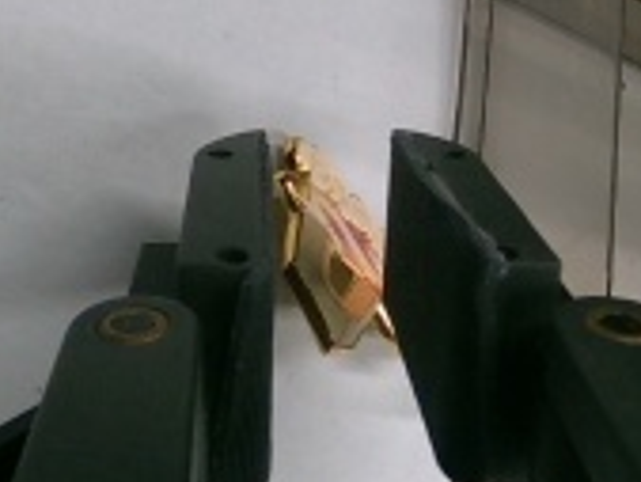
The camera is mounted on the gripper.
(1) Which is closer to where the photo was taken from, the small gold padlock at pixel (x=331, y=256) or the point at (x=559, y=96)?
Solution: the small gold padlock at pixel (x=331, y=256)
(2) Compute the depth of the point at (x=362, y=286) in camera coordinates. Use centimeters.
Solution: ~12.1 cm
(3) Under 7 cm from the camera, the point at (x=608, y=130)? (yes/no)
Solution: no
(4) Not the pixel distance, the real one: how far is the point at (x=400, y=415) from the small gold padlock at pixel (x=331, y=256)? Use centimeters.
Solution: ~4.0 cm
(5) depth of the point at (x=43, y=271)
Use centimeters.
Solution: ~10.3 cm
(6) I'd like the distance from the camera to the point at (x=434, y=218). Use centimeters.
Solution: ~8.9 cm
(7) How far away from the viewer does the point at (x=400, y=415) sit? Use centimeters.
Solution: ~13.9 cm
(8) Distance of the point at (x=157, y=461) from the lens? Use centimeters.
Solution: ~5.5 cm
